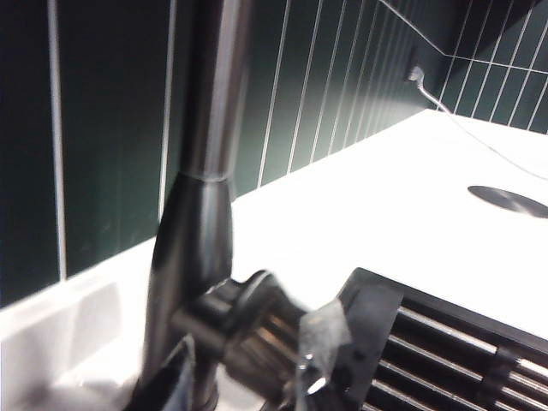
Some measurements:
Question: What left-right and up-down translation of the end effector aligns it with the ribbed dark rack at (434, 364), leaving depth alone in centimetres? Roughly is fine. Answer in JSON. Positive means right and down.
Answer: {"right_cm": 15, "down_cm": 22}

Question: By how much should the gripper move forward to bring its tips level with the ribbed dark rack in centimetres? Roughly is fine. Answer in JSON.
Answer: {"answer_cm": 18}

